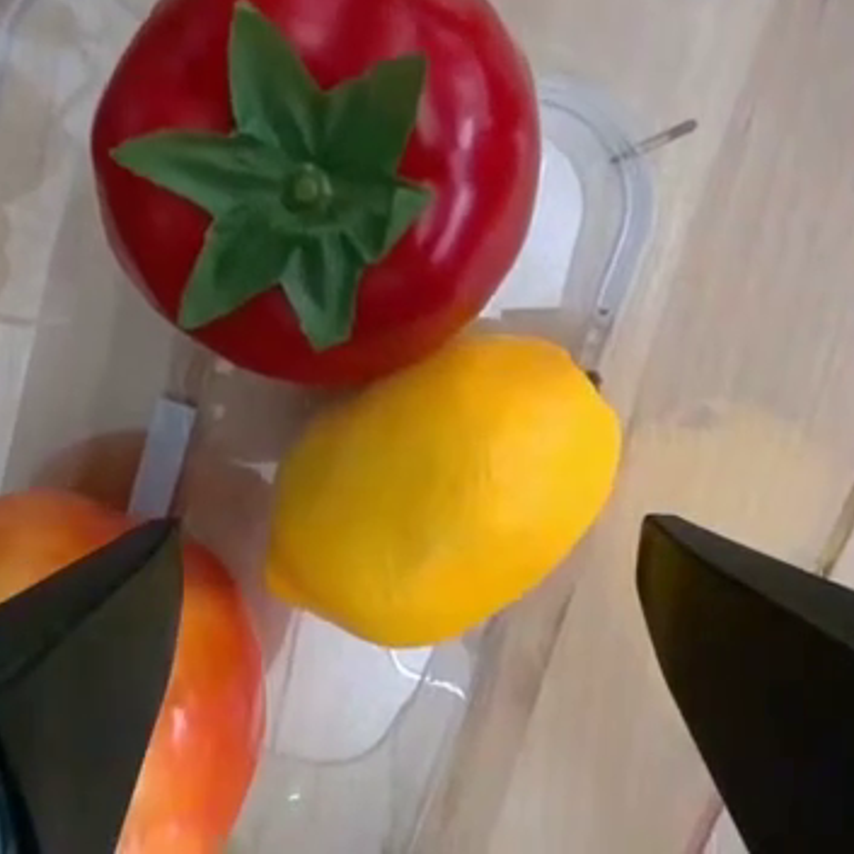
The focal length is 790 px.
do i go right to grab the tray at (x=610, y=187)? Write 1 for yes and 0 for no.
1
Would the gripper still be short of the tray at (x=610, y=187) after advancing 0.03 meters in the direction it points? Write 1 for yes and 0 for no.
1
